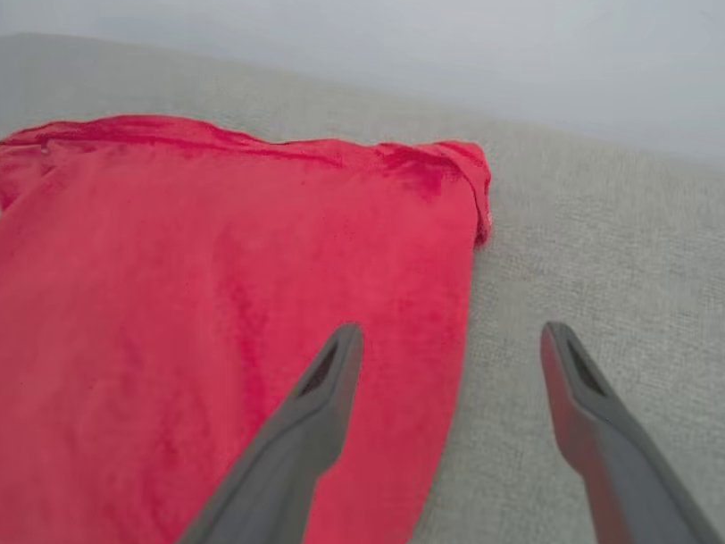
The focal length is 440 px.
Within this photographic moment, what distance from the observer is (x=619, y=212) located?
0.815 ft

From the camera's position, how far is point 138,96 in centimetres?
37.7

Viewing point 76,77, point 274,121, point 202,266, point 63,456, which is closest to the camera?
point 63,456

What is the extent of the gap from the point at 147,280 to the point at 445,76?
14.28 inches

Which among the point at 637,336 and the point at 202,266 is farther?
the point at 202,266

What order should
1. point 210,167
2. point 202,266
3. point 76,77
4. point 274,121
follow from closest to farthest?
point 202,266 → point 210,167 → point 274,121 → point 76,77

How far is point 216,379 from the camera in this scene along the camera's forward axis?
20.9 centimetres

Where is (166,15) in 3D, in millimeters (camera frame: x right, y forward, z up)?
(-236, 571, 312)

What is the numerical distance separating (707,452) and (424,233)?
0.17m

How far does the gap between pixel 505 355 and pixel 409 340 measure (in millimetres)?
49

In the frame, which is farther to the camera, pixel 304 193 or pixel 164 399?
pixel 304 193

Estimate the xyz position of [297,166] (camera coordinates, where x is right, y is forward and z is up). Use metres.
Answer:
(-0.038, 0.279, 0.064)

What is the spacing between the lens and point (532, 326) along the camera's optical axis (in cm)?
21.7

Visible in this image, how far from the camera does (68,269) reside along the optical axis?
260 mm

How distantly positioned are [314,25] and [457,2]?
0.17m

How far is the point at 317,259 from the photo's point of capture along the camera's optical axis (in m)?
0.24

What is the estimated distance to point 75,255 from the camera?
26.4cm

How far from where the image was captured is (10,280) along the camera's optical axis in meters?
0.26

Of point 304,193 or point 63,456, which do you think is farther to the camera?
point 304,193

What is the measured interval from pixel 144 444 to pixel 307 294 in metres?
0.09

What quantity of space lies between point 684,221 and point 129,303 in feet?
1.02

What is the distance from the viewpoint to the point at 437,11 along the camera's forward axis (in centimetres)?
40.9

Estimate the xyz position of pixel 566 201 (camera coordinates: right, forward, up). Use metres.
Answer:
(0.125, 0.258, 0.043)
